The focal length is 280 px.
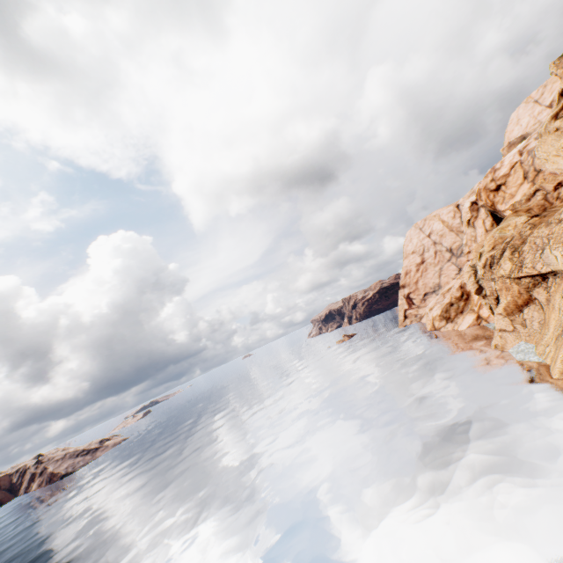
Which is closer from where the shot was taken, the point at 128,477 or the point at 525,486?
the point at 525,486

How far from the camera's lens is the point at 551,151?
112 ft

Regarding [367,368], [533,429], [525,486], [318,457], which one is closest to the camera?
[525,486]

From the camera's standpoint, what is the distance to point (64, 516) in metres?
54.5

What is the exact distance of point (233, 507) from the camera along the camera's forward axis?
3028 cm

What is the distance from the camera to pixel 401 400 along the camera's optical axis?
36.6 m

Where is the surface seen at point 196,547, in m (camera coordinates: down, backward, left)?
(24.98, -26.42, 7.97)

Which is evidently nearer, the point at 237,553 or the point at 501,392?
the point at 237,553

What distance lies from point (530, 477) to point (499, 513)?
3504 mm

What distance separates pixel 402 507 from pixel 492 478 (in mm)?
6373

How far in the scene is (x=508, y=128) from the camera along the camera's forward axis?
7012 centimetres

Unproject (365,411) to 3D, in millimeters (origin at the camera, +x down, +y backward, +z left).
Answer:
(17804, -38625, -11527)

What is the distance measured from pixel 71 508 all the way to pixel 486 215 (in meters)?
105

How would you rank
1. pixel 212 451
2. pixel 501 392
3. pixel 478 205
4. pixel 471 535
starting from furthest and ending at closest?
pixel 478 205, pixel 212 451, pixel 501 392, pixel 471 535

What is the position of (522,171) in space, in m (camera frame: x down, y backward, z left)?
(-19.35, -49.34, -42.17)

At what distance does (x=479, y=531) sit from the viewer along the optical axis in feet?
52.4

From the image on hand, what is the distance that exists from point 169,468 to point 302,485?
38004 mm

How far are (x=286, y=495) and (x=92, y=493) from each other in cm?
5984

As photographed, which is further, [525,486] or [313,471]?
[313,471]

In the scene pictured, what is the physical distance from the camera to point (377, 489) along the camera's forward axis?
22.9 m

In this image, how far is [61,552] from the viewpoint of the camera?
128ft

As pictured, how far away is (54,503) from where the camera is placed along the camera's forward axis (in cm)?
6881

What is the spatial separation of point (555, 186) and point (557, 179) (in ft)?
3.64
